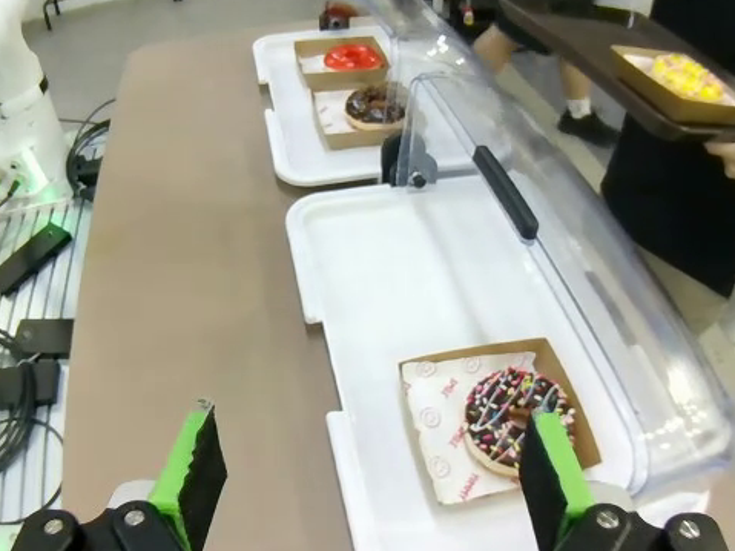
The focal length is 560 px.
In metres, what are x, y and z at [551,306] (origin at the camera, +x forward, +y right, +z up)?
(0.553, 0.190, -0.031)

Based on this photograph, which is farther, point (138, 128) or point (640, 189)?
point (138, 128)

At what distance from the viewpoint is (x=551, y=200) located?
1.284 ft

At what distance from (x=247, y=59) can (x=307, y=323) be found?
0.63m

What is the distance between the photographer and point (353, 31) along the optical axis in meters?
0.95

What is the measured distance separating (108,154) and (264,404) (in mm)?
489

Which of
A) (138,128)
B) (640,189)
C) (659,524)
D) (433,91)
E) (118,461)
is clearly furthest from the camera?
(138,128)

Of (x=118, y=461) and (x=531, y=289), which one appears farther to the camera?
(x=531, y=289)

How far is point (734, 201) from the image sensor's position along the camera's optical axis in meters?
0.57

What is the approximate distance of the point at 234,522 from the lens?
401mm

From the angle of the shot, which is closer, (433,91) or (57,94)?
(433,91)

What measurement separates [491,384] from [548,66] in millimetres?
2814

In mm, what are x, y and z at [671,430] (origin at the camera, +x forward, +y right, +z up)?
(277, 174, -87)

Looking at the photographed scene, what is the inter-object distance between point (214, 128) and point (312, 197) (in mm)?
256

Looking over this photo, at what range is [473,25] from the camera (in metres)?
2.88

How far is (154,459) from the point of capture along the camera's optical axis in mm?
433

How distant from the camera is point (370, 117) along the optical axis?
0.75 meters

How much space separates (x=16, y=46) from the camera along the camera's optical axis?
706 mm

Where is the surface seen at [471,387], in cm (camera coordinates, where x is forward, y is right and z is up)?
(46.6, 9.0, -9.6)

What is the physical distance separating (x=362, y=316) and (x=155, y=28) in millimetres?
3379

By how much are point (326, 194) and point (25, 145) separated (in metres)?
0.59

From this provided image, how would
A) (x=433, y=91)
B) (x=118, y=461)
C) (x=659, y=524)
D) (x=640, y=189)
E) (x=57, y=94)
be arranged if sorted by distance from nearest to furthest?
(x=659, y=524) < (x=118, y=461) < (x=433, y=91) < (x=640, y=189) < (x=57, y=94)

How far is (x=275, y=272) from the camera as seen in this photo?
582 mm
